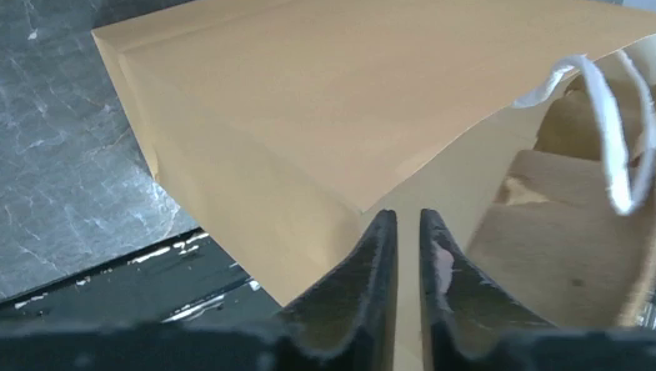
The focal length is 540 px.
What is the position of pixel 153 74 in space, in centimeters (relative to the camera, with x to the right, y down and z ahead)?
(-8.0, -5.2, 26.2)

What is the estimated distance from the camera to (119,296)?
0.43 m

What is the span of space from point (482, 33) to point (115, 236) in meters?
0.30

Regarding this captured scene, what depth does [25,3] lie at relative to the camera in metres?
0.33

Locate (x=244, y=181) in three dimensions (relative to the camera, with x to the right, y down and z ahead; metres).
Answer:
(-0.031, -0.002, 0.217)

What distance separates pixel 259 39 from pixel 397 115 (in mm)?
117

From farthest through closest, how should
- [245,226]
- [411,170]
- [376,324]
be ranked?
[245,226], [411,170], [376,324]

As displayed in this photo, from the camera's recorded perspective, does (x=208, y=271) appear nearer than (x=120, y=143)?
No

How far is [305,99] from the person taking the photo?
0.21 m

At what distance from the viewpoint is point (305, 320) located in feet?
0.26

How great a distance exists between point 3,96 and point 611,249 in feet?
1.10

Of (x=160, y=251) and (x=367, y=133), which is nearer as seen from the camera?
(x=367, y=133)

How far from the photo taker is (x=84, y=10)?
342mm

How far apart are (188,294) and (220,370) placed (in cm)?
44.5

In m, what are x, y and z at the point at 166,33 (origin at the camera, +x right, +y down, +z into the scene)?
(-0.087, -0.084, 0.308)

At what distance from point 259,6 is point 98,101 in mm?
125

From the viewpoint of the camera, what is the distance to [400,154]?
163 millimetres

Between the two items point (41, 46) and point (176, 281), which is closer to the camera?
point (41, 46)

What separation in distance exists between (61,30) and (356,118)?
23.5cm

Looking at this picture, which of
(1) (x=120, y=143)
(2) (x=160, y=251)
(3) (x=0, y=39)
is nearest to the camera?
(3) (x=0, y=39)

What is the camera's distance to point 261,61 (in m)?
0.25

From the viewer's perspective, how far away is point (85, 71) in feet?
1.17

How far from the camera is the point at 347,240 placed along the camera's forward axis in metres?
0.16
